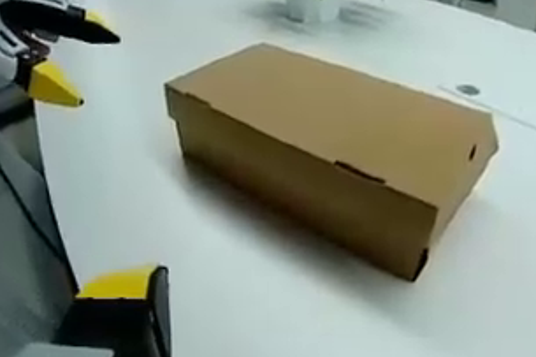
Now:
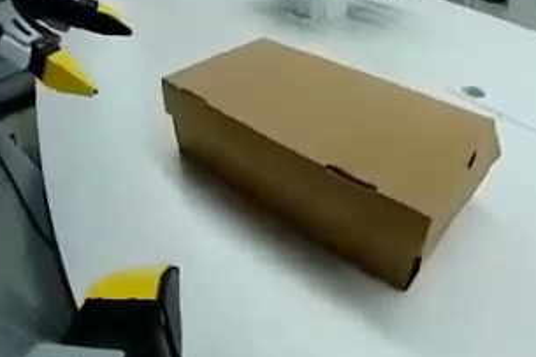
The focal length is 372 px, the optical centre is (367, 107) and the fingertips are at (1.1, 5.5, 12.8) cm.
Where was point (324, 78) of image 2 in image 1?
[323, 79]
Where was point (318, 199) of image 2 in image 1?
[326, 196]
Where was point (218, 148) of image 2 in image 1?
[223, 150]
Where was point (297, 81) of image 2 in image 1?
[299, 83]
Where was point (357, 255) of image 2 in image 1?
[367, 250]
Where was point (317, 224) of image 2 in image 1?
[327, 220]
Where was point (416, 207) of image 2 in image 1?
[424, 198]
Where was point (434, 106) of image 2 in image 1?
[434, 103]
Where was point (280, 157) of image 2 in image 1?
[285, 156]
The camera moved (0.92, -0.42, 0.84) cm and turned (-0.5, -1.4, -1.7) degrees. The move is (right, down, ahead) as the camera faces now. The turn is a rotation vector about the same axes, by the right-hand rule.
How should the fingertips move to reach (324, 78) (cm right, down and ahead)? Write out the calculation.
Same point in image 1: (323, 79)
Lens distortion: small
Without the rotation = (323, 79) rotated by (0.5, 1.4, 1.7) degrees = (333, 75)
Parallax in x = 333 - 324 = 9 px, too small to triangulate
Depth ~ 37.3 cm
Right of the camera = (x - centre x) * depth / focal length = (324 - 367) * 37.3 / 372 = -4.3 cm
Down from the camera = (y - centre y) * depth / focal length = (78 - 107) * 37.3 / 372 = -2.9 cm
From the fingertips = (right, down, depth) - fingertips = (-4.3, -2.9, 37.3) - (1.1, 5.5, 12.8) = (-5.4, -8.4, 24.5) cm
Between the fingers? no
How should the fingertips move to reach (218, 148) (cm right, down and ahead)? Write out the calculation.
Same point in image 1: (223, 150)
Lens distortion: small
Without the rotation = (223, 150) rotated by (0.5, 1.4, 1.7) degrees = (232, 142)
Parallax in x = 232 - 218 = 14 px
Pixels from centre = 232 - 367 = -135 px
Depth = (focal length * move right - pixels from centre * move ahead) / parallax = (372 * 0.92 - (-135) * 0.84) / 14 = (342.24 - (-113.4)) / 14 = 455.64 / 14 = 32.5 cm
Right of the camera ~ -13.9 cm
Down from the camera ~ 3.8 cm
From the fingertips = (right, down, depth) - fingertips = (-13.9, 3.8, 32.5) - (1.1, 5.5, 12.8) = (-15.0, -1.7, 19.7) cm
Between the fingers? no
